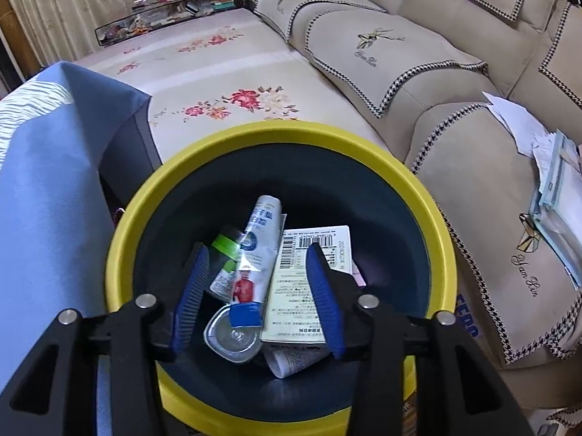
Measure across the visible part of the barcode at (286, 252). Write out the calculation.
Actual size ≈ 3.1 cm
Edges: (285, 268), (289, 234)
Size in pixels = √((289 − 285)² + (268 − 234)²) = 34 px
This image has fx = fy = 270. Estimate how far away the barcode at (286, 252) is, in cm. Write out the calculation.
Depth = focal length × actual size / size in pixels = 270 × 3.1 / 34 = 24.6 cm
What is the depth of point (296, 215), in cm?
27.1
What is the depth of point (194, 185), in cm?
21.5
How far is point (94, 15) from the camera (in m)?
1.81
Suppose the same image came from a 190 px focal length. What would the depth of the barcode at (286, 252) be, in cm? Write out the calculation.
Depth = focal length × actual size / size in pixels = 190 × 3.1 / 34 = 17.3 cm
